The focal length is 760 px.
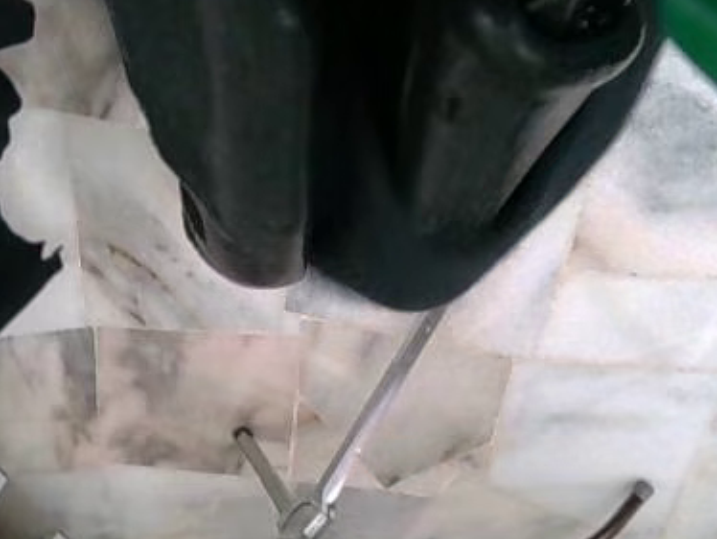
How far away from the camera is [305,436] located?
1.198 meters

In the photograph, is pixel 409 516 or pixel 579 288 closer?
pixel 579 288

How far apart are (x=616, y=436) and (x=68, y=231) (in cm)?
84.6

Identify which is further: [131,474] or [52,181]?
[131,474]

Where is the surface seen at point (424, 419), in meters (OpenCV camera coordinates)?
(0.098, 0.226, 1.151)

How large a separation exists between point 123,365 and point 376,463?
0.433 metres

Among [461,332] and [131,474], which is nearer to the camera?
[461,332]

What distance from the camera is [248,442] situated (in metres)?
1.162

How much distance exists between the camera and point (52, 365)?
3.945 feet

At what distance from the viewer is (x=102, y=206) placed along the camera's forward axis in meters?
1.033

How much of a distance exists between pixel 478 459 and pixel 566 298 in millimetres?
303

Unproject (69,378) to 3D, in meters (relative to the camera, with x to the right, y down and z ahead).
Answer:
(-0.476, 0.179, 1.211)

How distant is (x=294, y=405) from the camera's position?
1167mm

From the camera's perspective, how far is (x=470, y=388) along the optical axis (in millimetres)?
1112

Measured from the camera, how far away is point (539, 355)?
1074 mm

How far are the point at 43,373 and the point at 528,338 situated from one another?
0.771 meters

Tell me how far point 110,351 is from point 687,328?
32.88 inches

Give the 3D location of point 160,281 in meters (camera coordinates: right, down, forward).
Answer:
(-0.287, 0.016, 1.083)

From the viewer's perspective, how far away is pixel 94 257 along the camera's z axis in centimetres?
108.2

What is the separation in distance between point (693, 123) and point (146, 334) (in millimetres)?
785

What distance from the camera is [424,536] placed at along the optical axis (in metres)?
1.281
